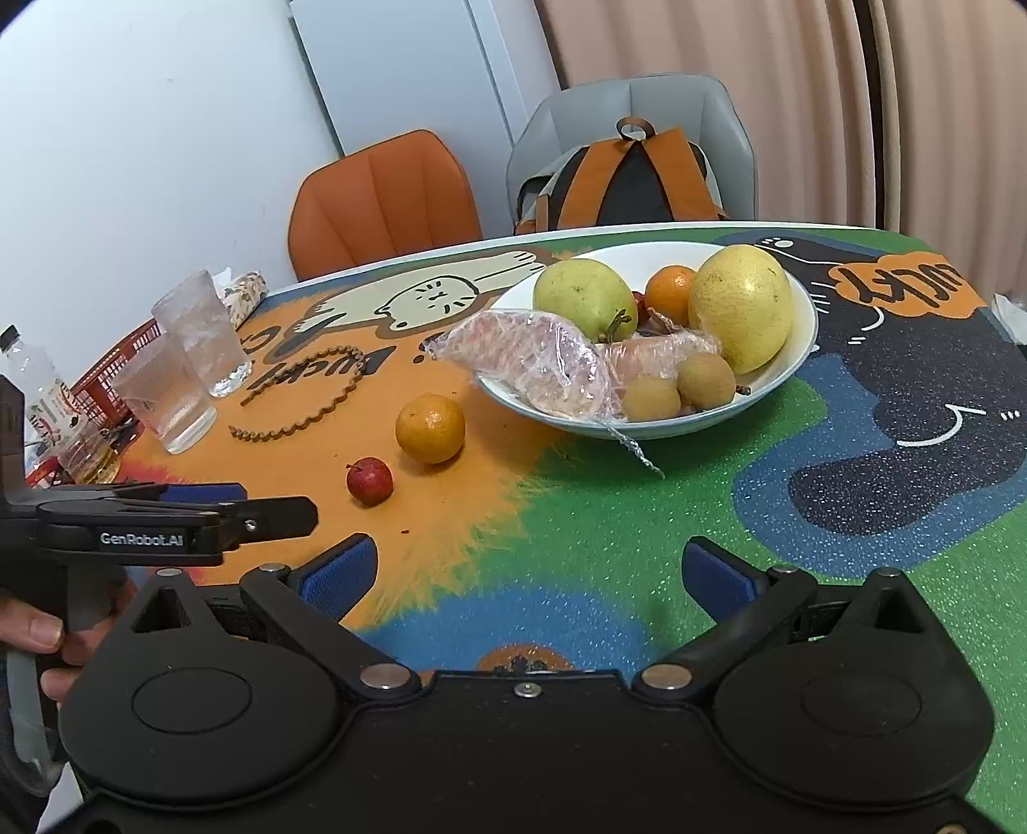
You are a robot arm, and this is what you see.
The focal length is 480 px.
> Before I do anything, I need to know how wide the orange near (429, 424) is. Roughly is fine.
4 centimetres, roughly.
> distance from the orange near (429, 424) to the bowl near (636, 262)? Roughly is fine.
Around 20 centimetres.
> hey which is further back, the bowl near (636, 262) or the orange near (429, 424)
The bowl, I'd say.
